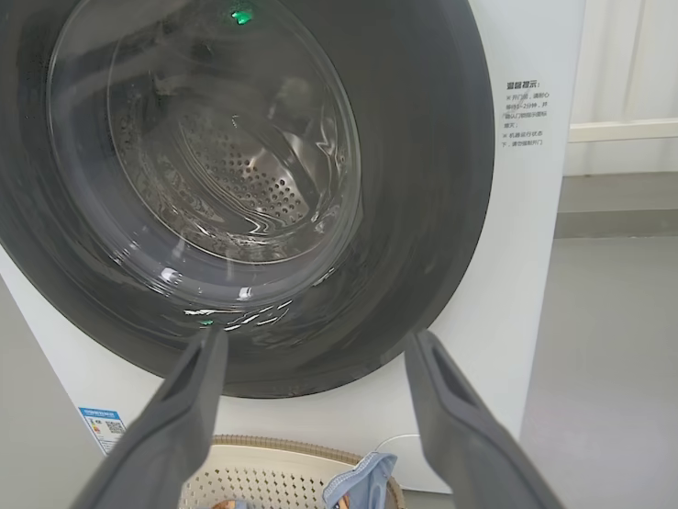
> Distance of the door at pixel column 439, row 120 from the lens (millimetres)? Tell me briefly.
The door at pixel column 439, row 120 sits 299 millimetres from the camera.
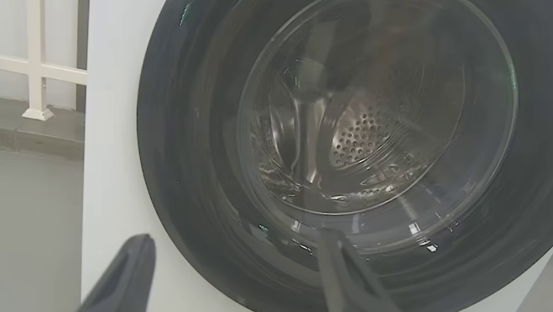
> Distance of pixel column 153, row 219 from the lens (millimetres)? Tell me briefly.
Pixel column 153, row 219 sits 446 millimetres from the camera.
